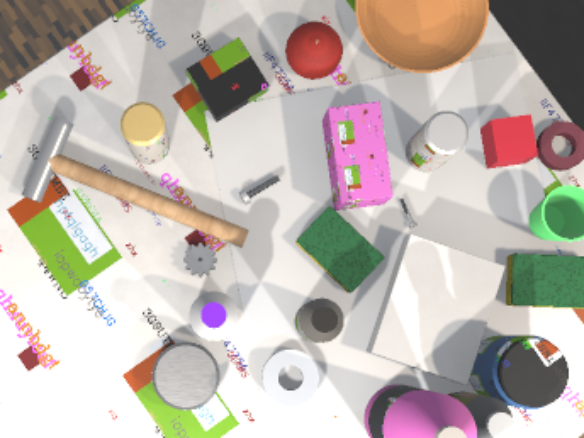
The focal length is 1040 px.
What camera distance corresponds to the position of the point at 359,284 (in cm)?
132.6

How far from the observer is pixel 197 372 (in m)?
1.29

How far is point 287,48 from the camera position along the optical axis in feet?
4.38

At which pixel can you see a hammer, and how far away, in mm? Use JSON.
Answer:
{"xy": [117, 187], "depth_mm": 1319}

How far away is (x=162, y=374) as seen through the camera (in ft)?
4.22

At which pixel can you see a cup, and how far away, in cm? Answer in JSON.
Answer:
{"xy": [564, 214], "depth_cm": 137.2}

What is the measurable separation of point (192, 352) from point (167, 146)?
0.26m

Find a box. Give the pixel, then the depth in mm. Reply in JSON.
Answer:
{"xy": [435, 309], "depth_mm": 1303}

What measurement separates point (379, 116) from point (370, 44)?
0.368 ft

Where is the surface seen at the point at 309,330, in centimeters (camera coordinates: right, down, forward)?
(2.1, 13.2, 123.9)

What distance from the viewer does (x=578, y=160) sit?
1.37 m

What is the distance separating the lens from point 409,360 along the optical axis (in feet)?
4.24

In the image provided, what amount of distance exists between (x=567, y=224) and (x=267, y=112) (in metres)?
0.41

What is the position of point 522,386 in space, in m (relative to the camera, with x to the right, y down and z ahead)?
(0.262, 0.191, 1.198)

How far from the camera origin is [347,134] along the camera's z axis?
1.29 metres

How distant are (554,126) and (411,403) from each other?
467 mm

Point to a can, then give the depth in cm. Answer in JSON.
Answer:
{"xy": [145, 133], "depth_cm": 122.1}

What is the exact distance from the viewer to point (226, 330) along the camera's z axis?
4.039 feet
